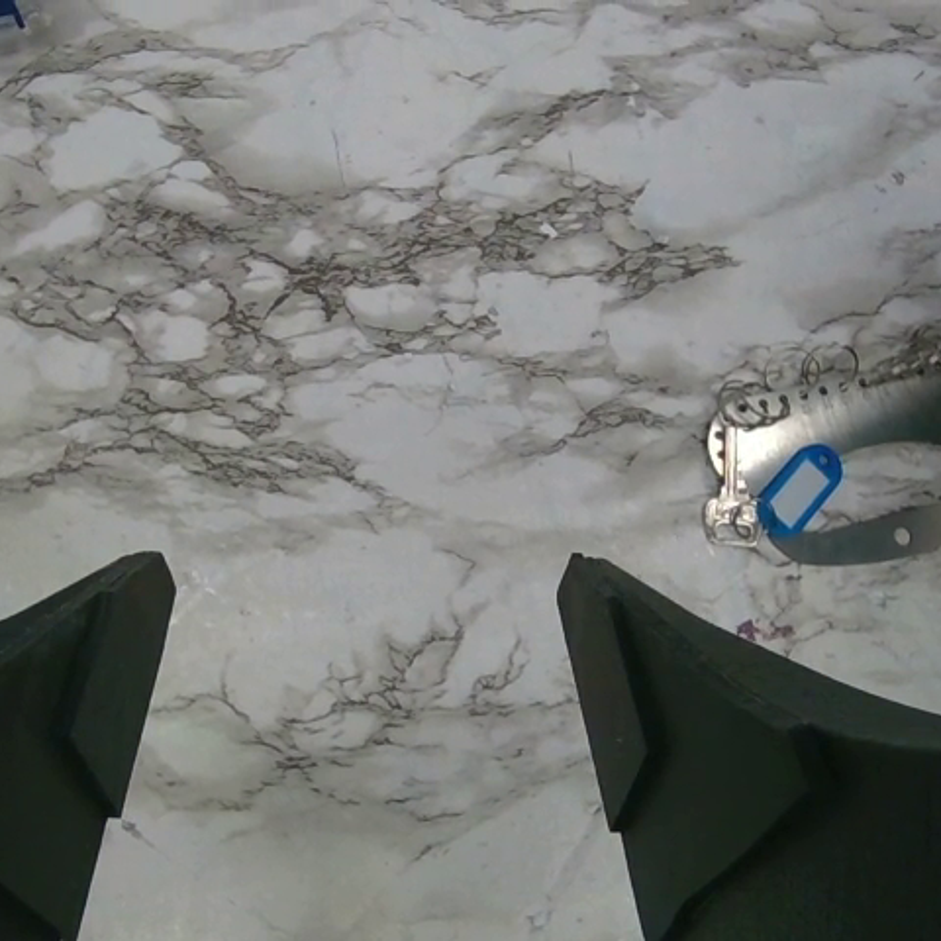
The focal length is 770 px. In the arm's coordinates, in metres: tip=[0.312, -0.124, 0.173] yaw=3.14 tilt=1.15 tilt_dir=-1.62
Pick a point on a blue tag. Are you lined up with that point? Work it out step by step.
Blue tag: at (804, 485)
Where the gripper would land if it went straight down: (344, 637)
Error right in the image ≈ 0.200 m
Error up in the image ≈ 0.065 m
Image right, in the arm's axes = (cos(yaw), sin(yaw)) = (cos(3.14), sin(3.14)) = (-1.000, 0.002)
Image up, in the arm's axes = (-sin(yaw), cos(yaw)) = (-0.002, -1.000)
Move = error right * image right + error up * image up = 0.200 * (-1.000, 0.002) + 0.065 * (-0.002, -1.000) = (-0.200, -0.065) m
Goal = tip + move = (0.312, -0.124) + (-0.200, -0.065) = (0.112, -0.189) m
Length of the move = sqrt((-0.200)^2 + (-0.065)^2) = 0.210 m
Lined up (within 0.02 m)? 0.210 >= 0.02, so no
